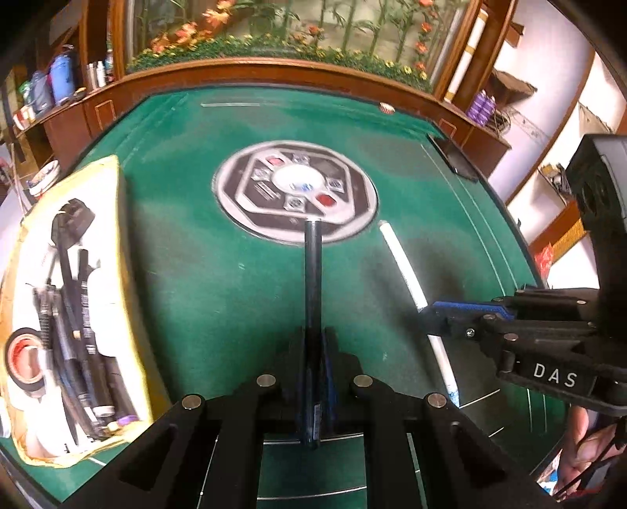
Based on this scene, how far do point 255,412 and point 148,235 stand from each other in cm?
21.2

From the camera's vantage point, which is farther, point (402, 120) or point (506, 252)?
point (402, 120)

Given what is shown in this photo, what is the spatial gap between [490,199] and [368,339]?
431 mm

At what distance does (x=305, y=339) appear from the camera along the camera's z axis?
120 mm

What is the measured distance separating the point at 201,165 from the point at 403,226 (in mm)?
263

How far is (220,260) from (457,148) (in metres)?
0.59

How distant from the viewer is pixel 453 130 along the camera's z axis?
1.06 meters

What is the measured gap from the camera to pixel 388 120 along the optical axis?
46.8cm

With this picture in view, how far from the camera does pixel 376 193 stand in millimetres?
291

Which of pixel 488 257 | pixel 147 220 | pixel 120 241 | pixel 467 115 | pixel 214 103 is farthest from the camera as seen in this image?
pixel 467 115

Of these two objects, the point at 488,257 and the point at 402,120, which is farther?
the point at 402,120

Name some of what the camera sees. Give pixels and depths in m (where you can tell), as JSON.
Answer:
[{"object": "green felt table", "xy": [220, 282], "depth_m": 0.188}, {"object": "shallow yellow-walled box", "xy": [124, 250]}]

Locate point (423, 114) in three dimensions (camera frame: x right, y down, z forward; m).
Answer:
(0.667, -0.914, 1.078)

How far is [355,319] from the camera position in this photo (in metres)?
0.19

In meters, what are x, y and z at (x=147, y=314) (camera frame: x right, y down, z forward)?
(-0.131, 0.036, 0.160)

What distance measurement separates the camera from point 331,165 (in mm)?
303

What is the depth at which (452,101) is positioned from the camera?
1073 millimetres

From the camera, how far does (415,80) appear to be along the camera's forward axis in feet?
3.07
